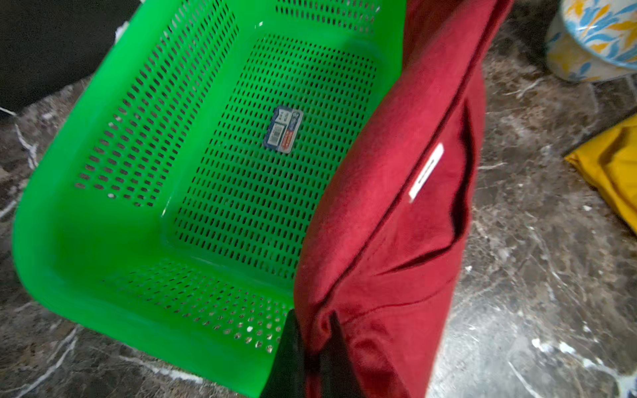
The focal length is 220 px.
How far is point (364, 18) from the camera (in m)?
0.264
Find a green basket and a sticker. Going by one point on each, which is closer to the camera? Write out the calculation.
Green basket: at (164, 213), depth ≈ 23.7 cm
Sticker: at (286, 118), depth ≈ 26.3 cm
Comparison: 23.7 < 26.3
Answer: green basket
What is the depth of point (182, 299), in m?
0.168
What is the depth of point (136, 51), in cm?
18.9
